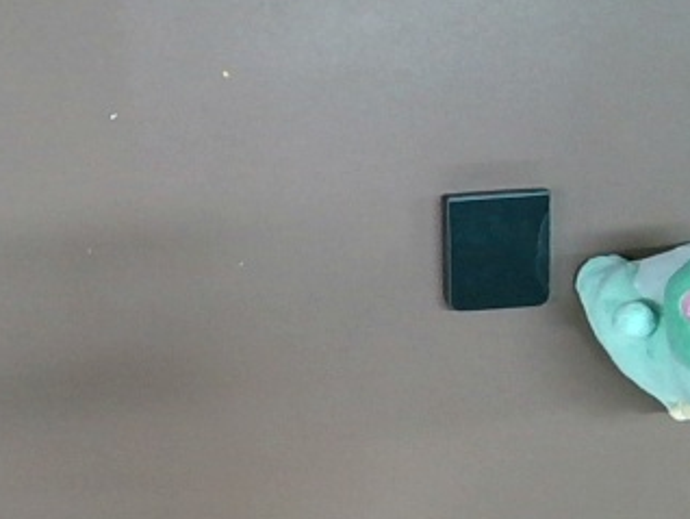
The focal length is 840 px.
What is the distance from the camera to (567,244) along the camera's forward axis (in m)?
0.625

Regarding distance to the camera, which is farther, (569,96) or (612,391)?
(612,391)

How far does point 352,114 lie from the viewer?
593 mm

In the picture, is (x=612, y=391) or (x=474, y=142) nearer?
(x=474, y=142)

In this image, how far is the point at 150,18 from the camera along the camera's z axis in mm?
567

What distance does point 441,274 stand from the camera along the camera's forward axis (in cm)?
62.1

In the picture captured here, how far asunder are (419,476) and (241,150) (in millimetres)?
280

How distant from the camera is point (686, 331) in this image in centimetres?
49.8

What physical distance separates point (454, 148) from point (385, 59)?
7.8 cm

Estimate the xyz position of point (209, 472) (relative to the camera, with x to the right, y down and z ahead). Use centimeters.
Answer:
(-10.4, 16.3, 63.1)

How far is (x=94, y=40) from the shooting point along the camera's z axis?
1.854ft

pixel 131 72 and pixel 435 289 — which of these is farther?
pixel 435 289

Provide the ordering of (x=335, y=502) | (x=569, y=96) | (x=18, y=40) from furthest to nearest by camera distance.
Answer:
1. (x=335, y=502)
2. (x=569, y=96)
3. (x=18, y=40)

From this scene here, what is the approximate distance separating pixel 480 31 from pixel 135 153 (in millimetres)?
250

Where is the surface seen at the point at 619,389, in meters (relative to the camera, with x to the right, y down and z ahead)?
(0.201, 0.097, 0.650)

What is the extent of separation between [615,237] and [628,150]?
0.200ft

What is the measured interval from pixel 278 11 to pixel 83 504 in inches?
15.55

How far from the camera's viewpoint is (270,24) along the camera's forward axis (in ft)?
1.891

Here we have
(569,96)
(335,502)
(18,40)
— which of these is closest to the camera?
(18,40)

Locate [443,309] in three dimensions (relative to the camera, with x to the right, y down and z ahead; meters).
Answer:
(0.070, 0.037, 0.626)

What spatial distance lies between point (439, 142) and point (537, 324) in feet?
0.499

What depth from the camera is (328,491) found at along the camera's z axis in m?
0.644

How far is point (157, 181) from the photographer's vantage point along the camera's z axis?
58.7 centimetres
